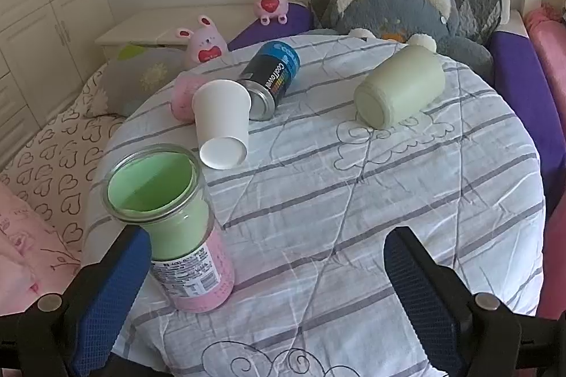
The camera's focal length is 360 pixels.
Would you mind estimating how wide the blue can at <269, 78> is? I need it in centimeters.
Close to 5.9 centimeters.
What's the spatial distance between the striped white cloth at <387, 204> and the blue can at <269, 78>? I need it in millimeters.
Approximately 207 millimeters.
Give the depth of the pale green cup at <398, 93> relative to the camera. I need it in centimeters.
Around 37.0 centimeters.
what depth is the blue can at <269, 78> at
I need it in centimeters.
42.6 centimeters or so.
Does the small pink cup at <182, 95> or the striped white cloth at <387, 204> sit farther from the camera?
The small pink cup.
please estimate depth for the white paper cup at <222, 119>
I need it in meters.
Depth: 0.372 meters.
